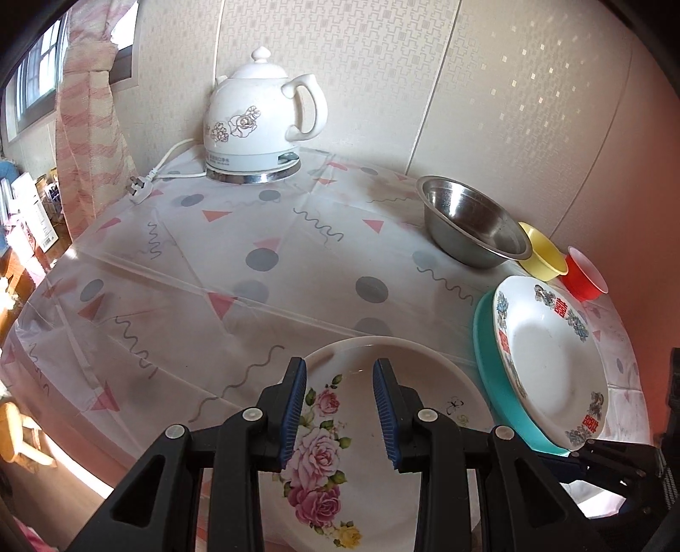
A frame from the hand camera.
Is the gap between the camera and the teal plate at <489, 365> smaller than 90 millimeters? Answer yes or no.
no
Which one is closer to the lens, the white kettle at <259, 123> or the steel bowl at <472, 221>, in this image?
the white kettle
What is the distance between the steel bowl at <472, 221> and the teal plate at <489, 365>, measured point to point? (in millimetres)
~252 millimeters
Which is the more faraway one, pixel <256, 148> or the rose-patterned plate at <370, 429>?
pixel <256, 148>
